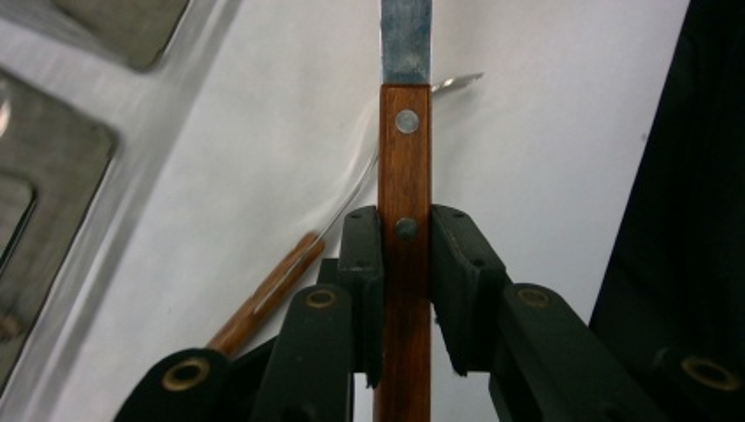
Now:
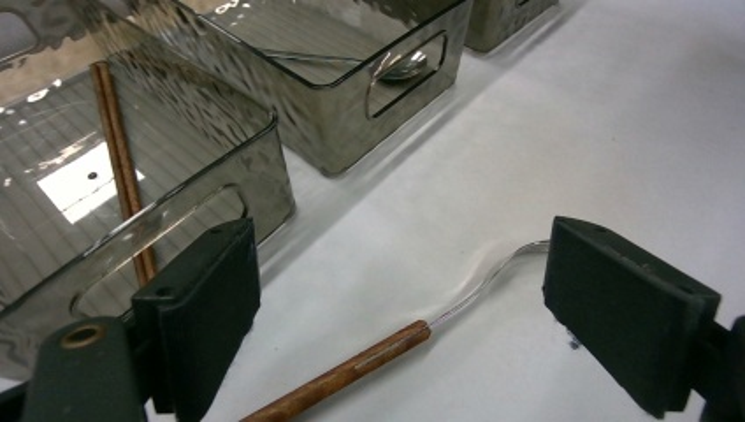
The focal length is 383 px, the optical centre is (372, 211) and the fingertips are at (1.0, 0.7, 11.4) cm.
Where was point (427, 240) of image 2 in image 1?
[296, 122]
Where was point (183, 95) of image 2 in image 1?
out of view
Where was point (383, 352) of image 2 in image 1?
[279, 285]
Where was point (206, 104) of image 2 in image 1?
out of view
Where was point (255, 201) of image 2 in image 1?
[50, 167]
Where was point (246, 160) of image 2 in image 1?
out of view
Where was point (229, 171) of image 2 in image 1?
out of view
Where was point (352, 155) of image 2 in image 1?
[162, 27]
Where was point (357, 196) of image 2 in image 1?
[191, 88]
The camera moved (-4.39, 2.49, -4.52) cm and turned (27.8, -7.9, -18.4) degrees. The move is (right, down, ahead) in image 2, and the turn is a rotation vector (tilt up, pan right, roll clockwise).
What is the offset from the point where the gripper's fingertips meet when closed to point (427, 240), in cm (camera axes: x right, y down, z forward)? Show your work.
Same point in image 1: (296, 122)
Lens distortion: small
Corrected for the turn = (296, 122) rotated by (-27.8, 7.9, 18.4) degrees = (351, 298)
Disparity in x = 351 - 427 = -76 px
Pixels from centre = 351 - 372 = -21 px
Depth = (focal length * move right - pixels from centre * move ahead) / disparity = (383 * (-4.39) - (-21) * (-4.52)) / (-76) = (-1681.37 - 94.92) / (-76) = -1776.29 / (-76) = 23.4 cm
Right of the camera = (x - centre x) * depth / focal length = (427 - 372) * 23.4 / 383 = 3.4 cm
Down from the camera = (y - centre y) * depth / focal length = (240 - 211) * 23.4 / 383 = 1.8 cm
From the fingertips = (right, down, depth) - fingertips = (3.4, 1.8, 23.4) - (1.0, 0.7, 11.4) = (2.4, 1.1, 12.0) cm
Is that point where the fingertips would close? no
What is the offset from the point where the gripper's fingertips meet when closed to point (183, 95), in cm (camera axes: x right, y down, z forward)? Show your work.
Same point in image 1: out of view, so can't triangulate
Estimated depth ≈ 25.9 cm
Right of the camera = (x - centre x) * depth / focal length = (183 - 372) * 25.9 / 383 = -12.8 cm
Down from the camera = (y - centre y) * depth / focal length = (95 - 211) * 25.9 / 383 = -7.8 cm
From the fingertips = (right, down, depth) - fingertips = (-12.8, -7.8, 25.9) - (1.0, 0.7, 11.4) = (-13.8, -8.5, 14.5) cm
Is that point where the fingertips would close? no
